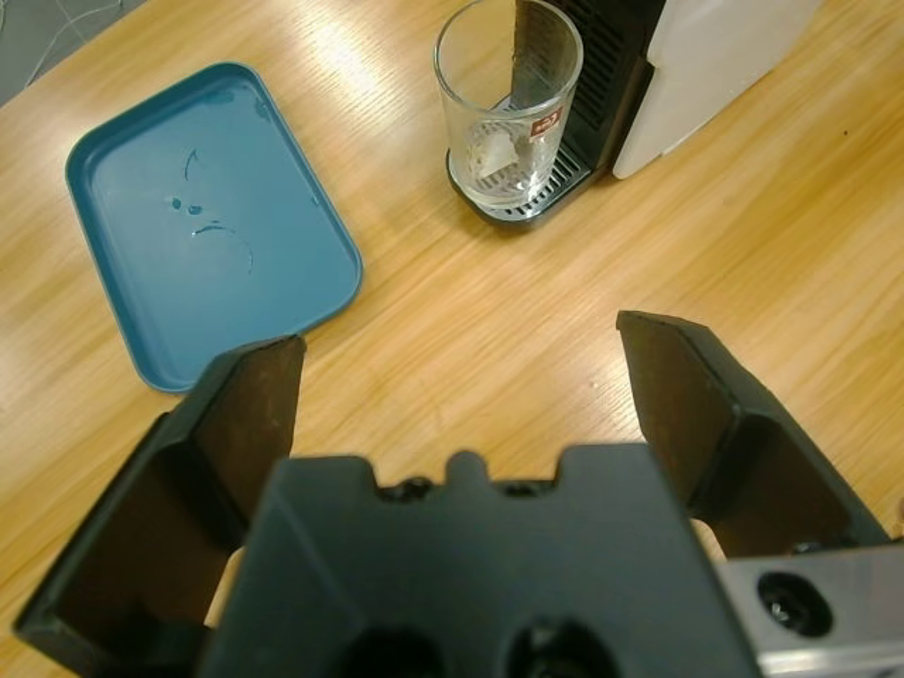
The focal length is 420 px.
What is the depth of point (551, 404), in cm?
27.5
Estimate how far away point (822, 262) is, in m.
0.28
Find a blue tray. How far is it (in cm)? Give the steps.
Location: (221, 243)
Endpoints: (102, 276), (312, 170)
Size in pixels = √((312 - 102)² + (276 - 170)²) = 235 px
Real size ≈ 17.2 cm
Distance = focal length · real size / size in pixels = 420 · 17.2 / 235 = 30.7 cm
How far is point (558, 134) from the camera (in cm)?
23.0
